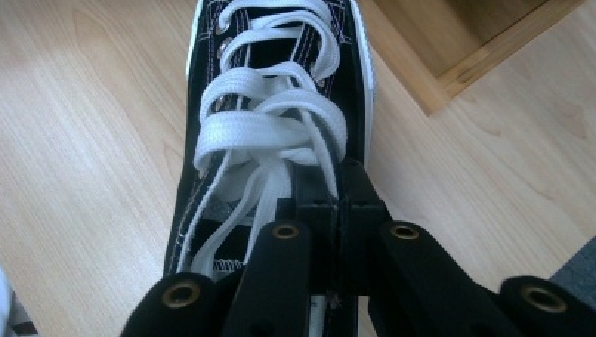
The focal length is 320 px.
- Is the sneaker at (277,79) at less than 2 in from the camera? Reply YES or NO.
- NO
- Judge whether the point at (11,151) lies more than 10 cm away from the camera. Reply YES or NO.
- YES
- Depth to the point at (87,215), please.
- 21.6 cm
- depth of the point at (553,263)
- 25.0 cm
